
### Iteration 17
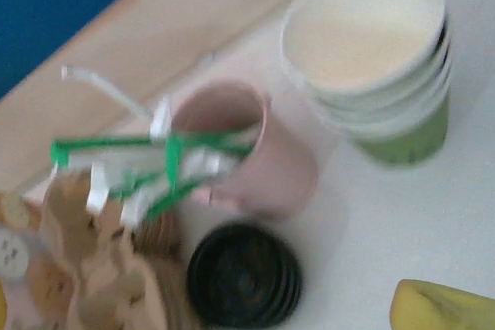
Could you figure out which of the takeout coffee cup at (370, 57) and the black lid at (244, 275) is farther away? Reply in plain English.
In terms of distance to the camera, between the takeout coffee cup at (370, 57) and the black lid at (244, 275) the larger belongs to the black lid.

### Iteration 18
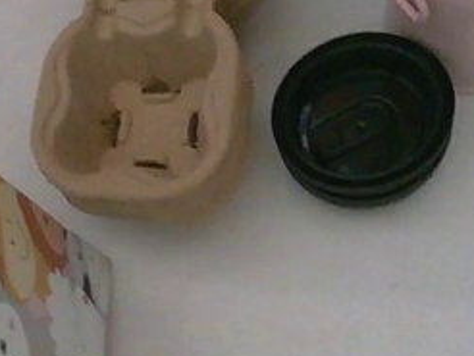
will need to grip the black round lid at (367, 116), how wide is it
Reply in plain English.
The physical width of the black round lid at (367, 116) comes out to 9.0 cm.
